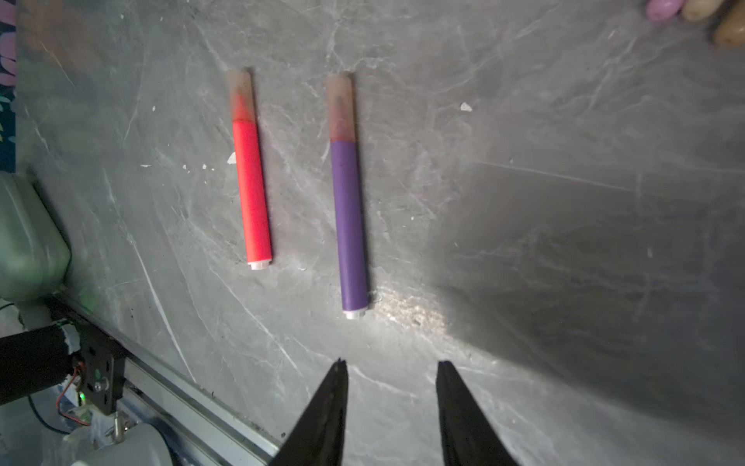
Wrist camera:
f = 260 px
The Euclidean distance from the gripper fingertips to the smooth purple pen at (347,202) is 3 inches.
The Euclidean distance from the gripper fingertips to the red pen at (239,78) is 8 inches.
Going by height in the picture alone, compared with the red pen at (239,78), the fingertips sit lower.
